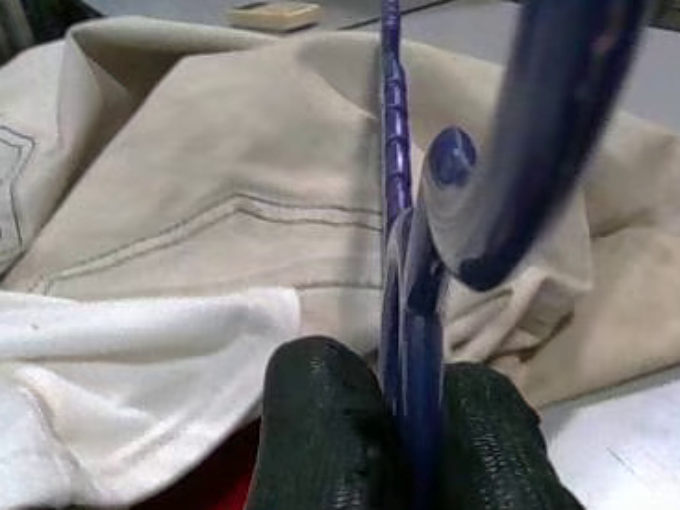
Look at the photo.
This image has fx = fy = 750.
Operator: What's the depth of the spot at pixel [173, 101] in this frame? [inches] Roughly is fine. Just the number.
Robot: 11
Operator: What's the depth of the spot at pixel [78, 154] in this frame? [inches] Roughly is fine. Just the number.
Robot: 11
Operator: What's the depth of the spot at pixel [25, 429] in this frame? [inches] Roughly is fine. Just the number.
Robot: 6
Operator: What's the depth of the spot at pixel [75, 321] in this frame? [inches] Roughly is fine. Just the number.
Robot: 8
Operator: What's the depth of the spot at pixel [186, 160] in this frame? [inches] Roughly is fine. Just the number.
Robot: 11
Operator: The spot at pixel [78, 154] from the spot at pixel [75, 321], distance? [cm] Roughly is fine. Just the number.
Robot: 11
